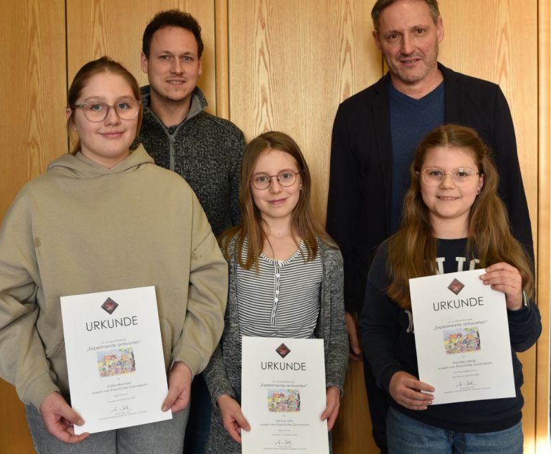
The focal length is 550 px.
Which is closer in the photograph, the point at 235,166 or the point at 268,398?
the point at 268,398

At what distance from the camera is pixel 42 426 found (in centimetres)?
157

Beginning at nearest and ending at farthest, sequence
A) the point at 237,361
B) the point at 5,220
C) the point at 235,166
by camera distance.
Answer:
the point at 5,220
the point at 237,361
the point at 235,166

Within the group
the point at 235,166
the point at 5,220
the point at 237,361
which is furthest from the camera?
the point at 235,166

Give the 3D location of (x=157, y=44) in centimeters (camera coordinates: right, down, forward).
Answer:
(-48, -75, 224)

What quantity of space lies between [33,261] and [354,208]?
131 centimetres

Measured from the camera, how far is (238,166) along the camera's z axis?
236 centimetres

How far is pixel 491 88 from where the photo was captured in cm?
229

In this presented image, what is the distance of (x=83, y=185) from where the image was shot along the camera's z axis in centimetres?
164

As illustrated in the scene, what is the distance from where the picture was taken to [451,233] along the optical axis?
1.72 m

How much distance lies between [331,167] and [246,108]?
0.54 meters

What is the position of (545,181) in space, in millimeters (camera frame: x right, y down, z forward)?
(1253, -212, 2572)

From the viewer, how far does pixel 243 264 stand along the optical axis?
1.91 meters

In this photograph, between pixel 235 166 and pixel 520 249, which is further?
pixel 235 166

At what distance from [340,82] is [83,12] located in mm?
1254

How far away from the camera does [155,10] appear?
258 centimetres

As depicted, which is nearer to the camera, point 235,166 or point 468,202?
point 468,202

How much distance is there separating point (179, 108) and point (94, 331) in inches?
44.1

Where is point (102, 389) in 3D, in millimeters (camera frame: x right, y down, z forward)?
(-478, 449, 1521)

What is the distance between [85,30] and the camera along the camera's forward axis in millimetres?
2577

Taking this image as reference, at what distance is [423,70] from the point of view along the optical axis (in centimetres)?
221

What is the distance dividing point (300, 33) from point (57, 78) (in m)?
1.17

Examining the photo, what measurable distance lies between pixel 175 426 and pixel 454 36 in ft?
6.88
